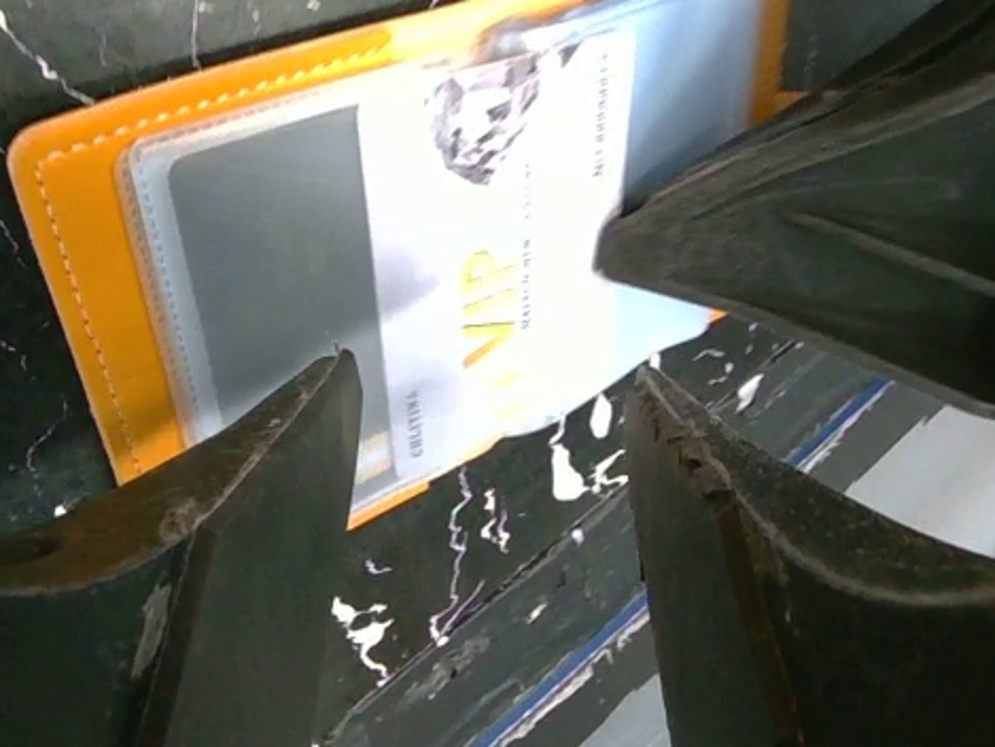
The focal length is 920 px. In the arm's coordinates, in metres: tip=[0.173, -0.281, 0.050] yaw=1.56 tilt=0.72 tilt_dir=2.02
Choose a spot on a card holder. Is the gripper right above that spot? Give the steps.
Card holder: at (219, 217)
Going straight down, the gripper lands at: (396, 299)
Gap right in the picture ≈ -0.029 m
Gap up in the picture ≈ 0.027 m
Picture right, in the arm's axes = (cos(yaw), sin(yaw)) = (cos(1.56), sin(1.56)) = (0.011, 1.000)
Picture up, in the arm's axes = (-sin(yaw), cos(yaw)) = (-1.000, 0.011)
Move = gap right × picture right + gap up × picture up = -0.029 × (0.011, 1.000) + 0.027 × (-1.000, 0.011) = (-0.027, -0.029) m
New position = tip + move = (0.173, -0.281) + (-0.027, -0.029) = (0.146, -0.310) m
Length of the move = √((-0.027)² + (-0.029)²) = 0.040 m
Lined up (within 0.02 m)? 0.040 ≥ 0.02, so no
